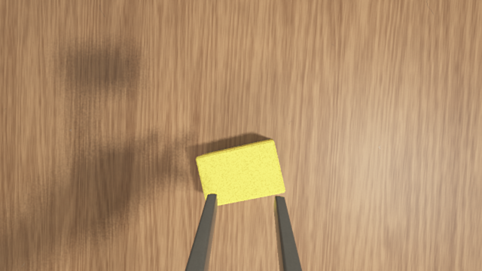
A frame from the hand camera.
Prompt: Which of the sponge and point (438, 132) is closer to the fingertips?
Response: sponge

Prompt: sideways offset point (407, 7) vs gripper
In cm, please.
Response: right by 17.2

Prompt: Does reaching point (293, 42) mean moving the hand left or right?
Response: right

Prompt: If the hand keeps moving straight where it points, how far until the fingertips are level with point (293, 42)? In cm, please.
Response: 20.1

